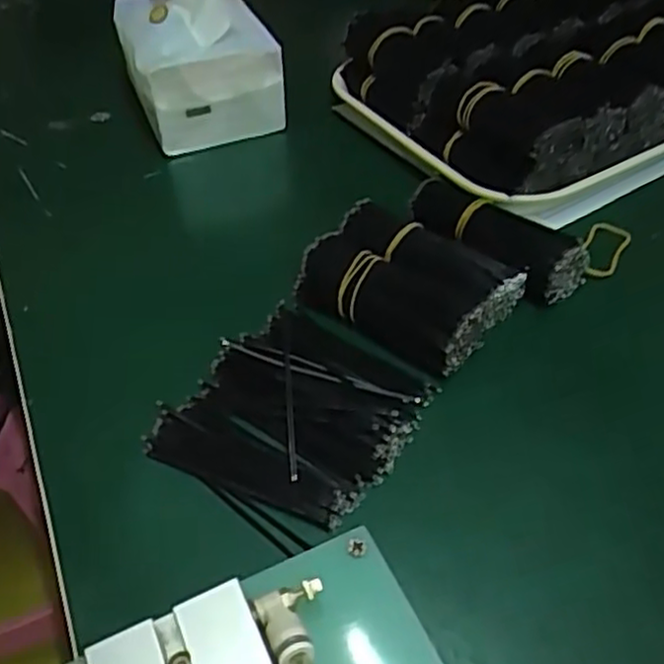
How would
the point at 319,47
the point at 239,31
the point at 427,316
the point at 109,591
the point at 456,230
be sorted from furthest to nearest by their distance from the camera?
the point at 319,47 > the point at 239,31 > the point at 456,230 > the point at 427,316 > the point at 109,591

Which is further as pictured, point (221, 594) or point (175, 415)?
point (175, 415)

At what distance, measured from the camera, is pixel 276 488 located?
310mm

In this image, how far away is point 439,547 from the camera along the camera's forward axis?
0.942 feet

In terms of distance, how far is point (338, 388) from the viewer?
341mm

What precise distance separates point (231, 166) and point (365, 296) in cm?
21.4

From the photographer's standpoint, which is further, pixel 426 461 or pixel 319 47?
pixel 319 47

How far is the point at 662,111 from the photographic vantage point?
1.481 feet

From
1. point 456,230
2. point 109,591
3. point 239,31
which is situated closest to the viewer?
point 109,591

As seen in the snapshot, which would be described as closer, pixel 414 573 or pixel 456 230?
pixel 414 573

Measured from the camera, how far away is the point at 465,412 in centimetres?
33.9

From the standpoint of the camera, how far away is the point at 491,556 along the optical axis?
286mm

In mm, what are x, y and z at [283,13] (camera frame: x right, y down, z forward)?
(-53, -344, 769)

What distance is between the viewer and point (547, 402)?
34.8 cm

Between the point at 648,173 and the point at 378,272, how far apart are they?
21.5cm

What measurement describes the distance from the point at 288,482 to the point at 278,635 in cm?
8.4

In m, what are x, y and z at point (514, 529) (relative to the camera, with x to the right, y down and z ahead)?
(0.076, 0.082, 0.296)

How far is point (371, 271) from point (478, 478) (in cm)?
12.3

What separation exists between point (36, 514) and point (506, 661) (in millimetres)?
674

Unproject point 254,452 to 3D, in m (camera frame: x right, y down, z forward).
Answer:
(-0.035, 0.055, 0.325)

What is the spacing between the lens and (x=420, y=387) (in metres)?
0.346

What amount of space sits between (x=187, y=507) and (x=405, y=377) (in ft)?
0.392

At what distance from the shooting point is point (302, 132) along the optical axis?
21.16 inches
